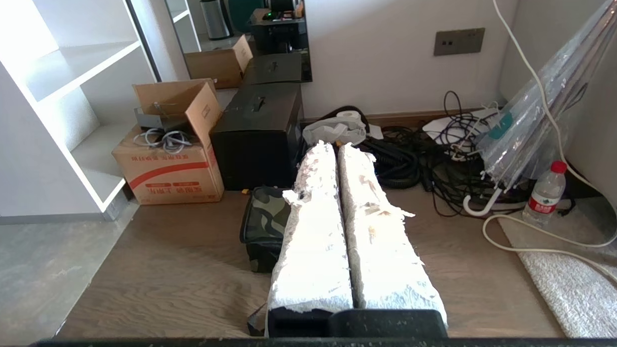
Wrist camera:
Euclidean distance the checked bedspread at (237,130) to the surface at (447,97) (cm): Not in this picture
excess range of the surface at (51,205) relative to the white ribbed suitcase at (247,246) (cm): White ribbed suitcase not found
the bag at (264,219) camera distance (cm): 82
